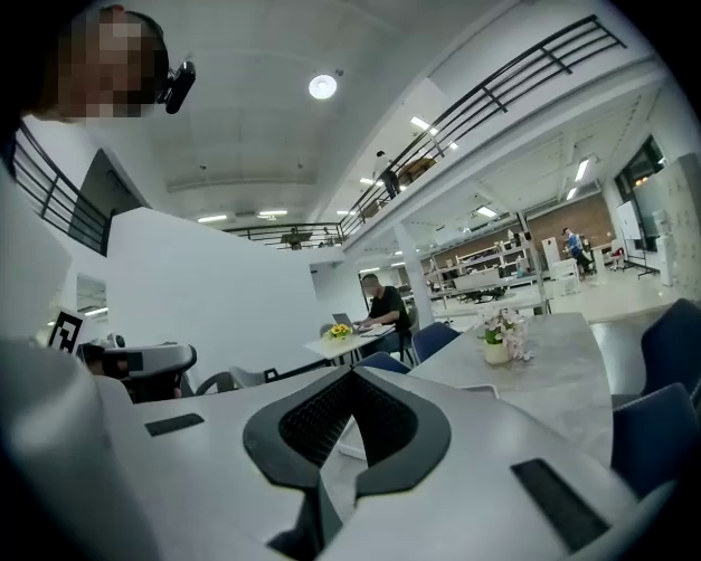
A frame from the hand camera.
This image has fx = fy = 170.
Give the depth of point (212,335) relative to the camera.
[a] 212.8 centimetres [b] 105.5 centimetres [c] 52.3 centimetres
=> a
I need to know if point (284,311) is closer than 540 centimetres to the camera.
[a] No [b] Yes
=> b
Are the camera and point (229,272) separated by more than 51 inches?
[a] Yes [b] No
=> a
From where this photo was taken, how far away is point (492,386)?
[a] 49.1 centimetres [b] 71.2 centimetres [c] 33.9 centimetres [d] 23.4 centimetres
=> c
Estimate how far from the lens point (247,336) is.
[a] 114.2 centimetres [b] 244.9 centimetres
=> b
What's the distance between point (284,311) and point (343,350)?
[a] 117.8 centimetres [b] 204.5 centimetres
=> b
